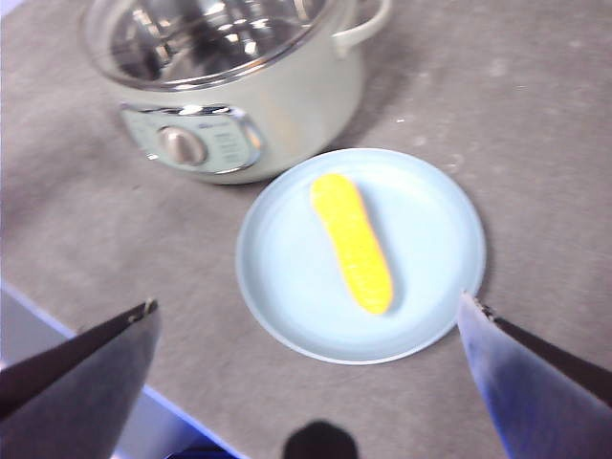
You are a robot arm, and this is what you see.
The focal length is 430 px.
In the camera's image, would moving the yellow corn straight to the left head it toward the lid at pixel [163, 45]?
Yes
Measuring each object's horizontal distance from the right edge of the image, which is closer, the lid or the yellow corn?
The yellow corn
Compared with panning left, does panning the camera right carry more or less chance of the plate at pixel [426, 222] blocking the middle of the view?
More
